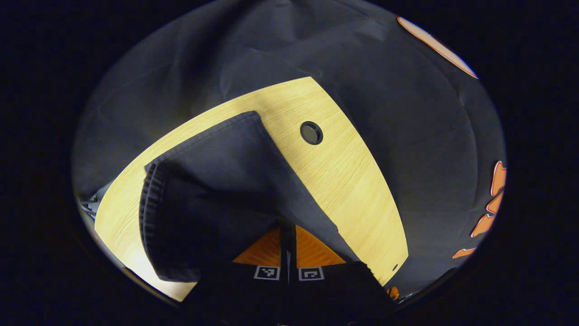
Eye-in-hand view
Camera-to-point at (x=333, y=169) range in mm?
318 mm
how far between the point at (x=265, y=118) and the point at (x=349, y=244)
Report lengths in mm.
386 mm
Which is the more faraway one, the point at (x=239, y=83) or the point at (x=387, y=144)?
the point at (x=239, y=83)
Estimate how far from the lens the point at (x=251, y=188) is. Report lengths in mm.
219 mm
